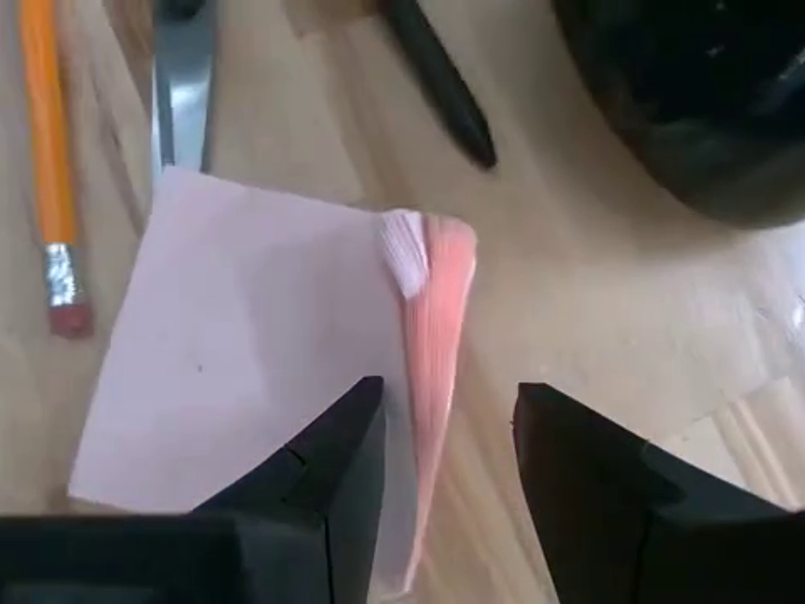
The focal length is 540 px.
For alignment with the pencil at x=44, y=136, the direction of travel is left.
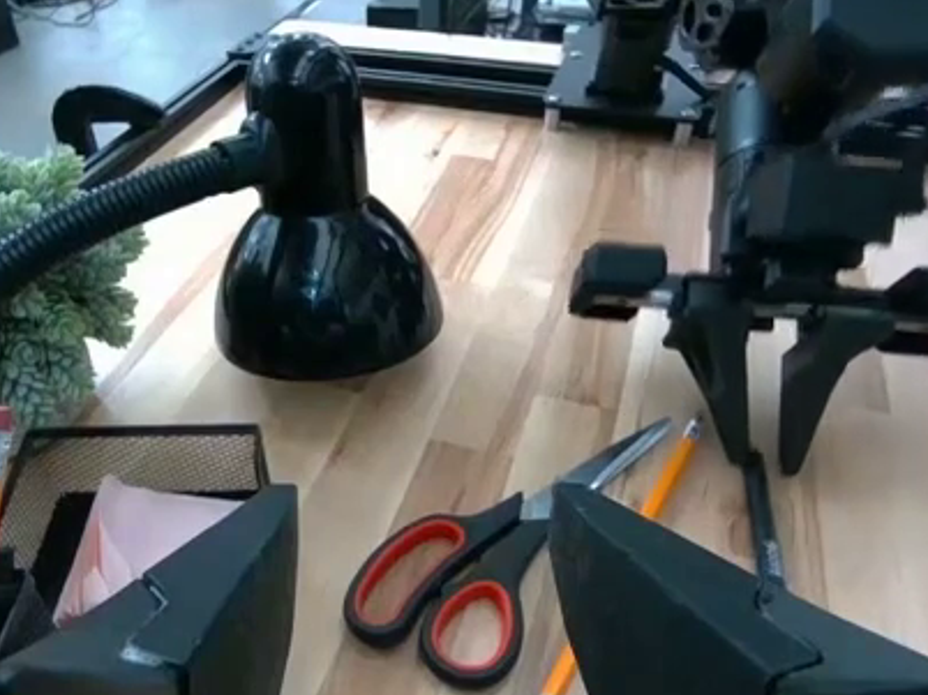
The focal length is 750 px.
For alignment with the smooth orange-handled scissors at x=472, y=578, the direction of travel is right.
